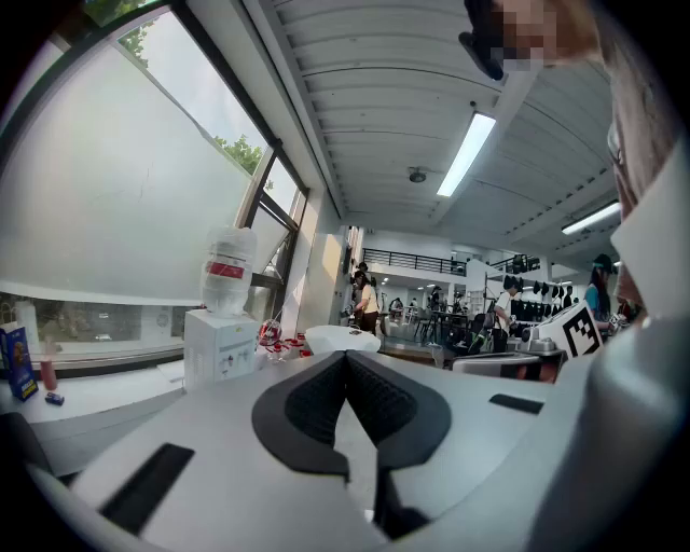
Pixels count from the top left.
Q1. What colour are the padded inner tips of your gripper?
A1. Black

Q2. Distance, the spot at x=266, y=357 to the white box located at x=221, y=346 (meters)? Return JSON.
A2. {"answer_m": 0.90}

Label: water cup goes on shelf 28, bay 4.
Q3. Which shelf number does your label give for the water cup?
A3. The label says the water cup goes on shelf 28.

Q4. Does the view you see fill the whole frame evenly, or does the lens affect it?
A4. The wide-angle lens bends the scene and leaves the corners dark.

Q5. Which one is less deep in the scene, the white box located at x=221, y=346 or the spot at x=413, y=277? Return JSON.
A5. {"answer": "white box located at x=221, y=346"}

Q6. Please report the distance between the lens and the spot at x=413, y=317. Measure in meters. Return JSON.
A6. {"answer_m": 3.80}

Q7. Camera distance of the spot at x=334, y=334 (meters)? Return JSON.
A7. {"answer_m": 1.42}

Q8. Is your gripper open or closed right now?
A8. Closed, with the tips touching

